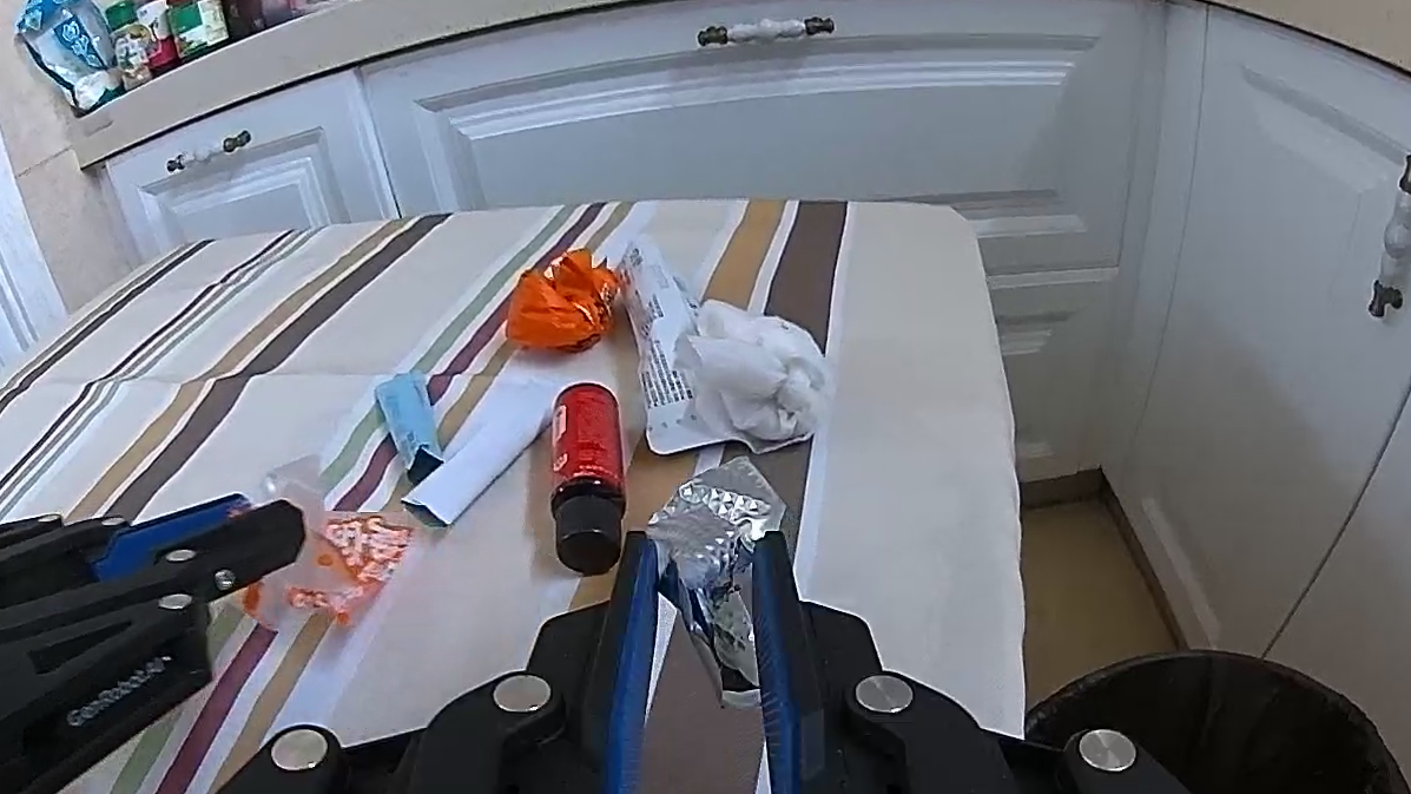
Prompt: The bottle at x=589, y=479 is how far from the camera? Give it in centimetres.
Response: Depth: 21.5 cm.

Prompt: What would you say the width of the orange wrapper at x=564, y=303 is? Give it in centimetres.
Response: Around 4.3 cm, I'd say.

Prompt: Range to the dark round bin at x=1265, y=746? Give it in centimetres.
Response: I'd estimate 28.2 cm.

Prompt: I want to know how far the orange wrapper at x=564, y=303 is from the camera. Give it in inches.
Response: Looks like 11.8 in.

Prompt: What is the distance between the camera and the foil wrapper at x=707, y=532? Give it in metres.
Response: The foil wrapper at x=707, y=532 sits about 0.137 m away.

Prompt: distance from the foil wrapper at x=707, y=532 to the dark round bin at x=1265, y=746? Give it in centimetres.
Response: Straight line: 39.4 cm.

